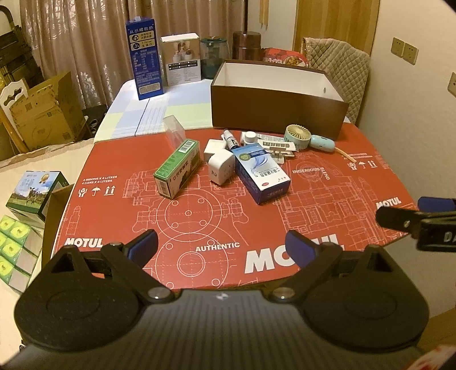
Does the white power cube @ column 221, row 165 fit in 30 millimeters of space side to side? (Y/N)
N.
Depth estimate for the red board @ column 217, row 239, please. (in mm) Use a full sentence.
The range from the camera to the red board @ column 217, row 239 is 329 millimeters.
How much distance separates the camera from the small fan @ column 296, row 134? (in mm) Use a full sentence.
Relative to the camera, the small fan @ column 296, row 134 sits at a depth of 461 millimeters.
